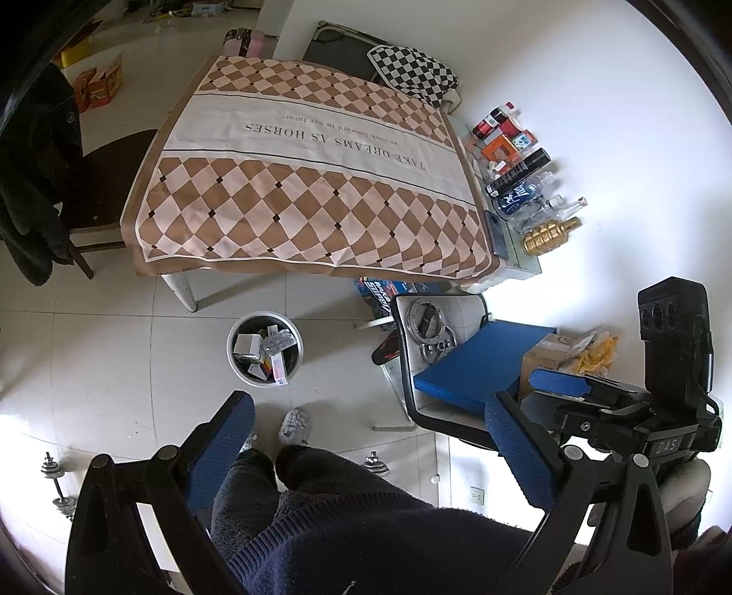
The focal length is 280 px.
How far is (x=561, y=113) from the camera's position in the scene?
2.187 ft

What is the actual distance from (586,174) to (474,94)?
0.781 metres

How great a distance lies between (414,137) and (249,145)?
501mm

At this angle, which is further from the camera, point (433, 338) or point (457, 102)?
point (457, 102)

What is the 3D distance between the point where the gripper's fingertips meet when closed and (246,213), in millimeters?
439

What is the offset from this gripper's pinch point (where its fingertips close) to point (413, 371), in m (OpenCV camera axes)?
(0.142, 0.158, 0.743)

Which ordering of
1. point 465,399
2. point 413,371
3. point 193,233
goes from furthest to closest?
point 413,371
point 465,399
point 193,233

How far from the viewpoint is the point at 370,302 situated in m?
1.340

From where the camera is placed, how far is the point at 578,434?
103 millimetres

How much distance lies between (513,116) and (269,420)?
163.8 cm

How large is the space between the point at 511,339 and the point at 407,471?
850 millimetres

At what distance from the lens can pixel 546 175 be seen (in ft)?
2.236

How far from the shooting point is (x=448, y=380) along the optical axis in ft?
2.547

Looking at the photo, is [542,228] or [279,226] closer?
[279,226]

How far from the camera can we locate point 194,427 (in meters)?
0.883

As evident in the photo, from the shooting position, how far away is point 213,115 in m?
0.462

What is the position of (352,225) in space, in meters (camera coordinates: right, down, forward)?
(-0.032, -0.170, 0.541)

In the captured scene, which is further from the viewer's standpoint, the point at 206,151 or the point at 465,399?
the point at 465,399

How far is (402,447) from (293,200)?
1215 millimetres

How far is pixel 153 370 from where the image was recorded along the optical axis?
33.85 inches

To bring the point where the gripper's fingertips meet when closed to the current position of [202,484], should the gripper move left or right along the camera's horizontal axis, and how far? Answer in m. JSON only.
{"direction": "left", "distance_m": 0.056}

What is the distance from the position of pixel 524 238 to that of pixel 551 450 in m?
0.943

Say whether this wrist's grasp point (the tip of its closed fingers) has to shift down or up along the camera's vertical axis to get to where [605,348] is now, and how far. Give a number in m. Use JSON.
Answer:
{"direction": "down", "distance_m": 0.063}

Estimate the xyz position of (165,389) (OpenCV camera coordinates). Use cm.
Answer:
(-80.2, 31.0, 86.7)

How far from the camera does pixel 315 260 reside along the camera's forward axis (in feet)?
1.916

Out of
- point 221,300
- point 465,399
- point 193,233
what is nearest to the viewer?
point 193,233

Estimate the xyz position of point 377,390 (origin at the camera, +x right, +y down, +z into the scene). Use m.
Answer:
(0.042, 0.376, 1.287)
